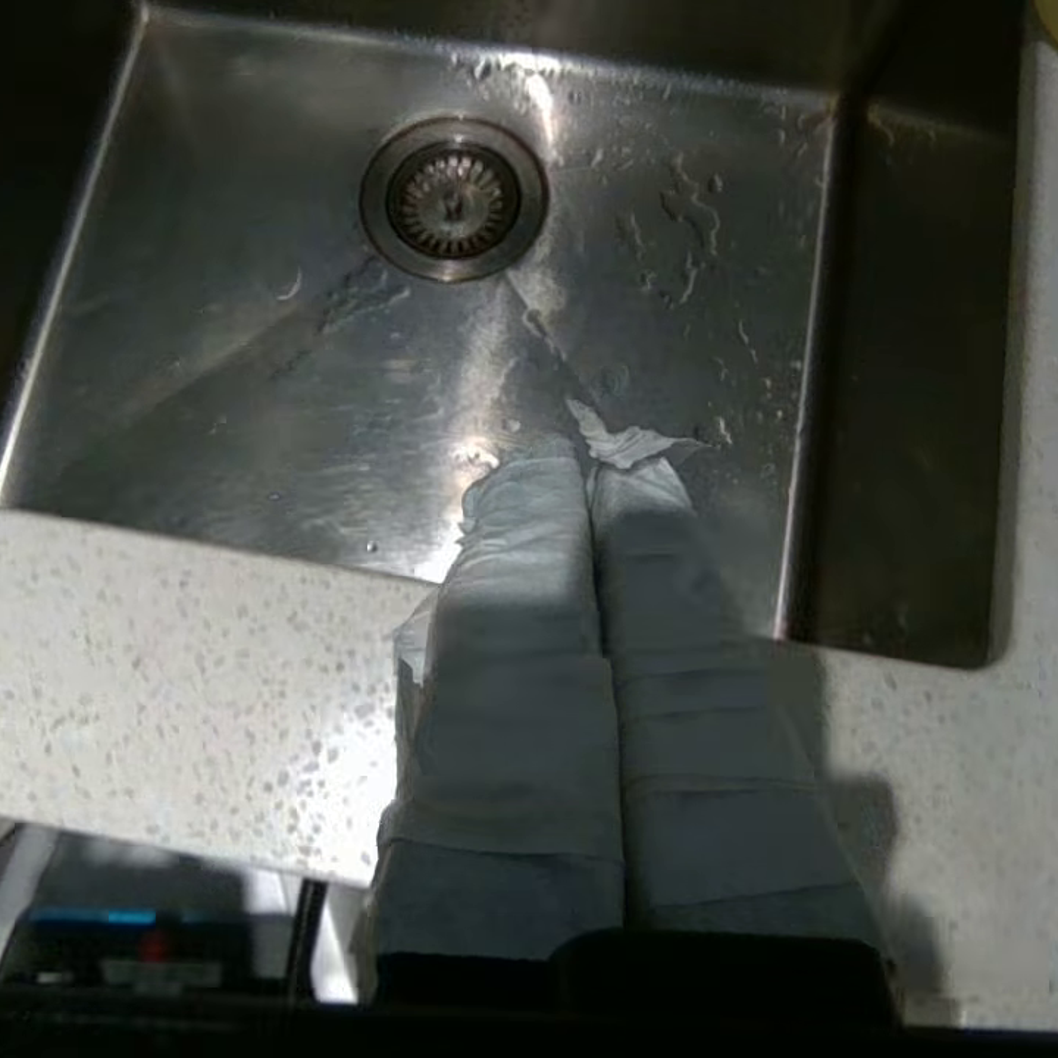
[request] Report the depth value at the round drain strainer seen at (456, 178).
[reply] approximately 62.3cm
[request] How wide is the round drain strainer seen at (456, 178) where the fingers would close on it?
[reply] approximately 11.9cm
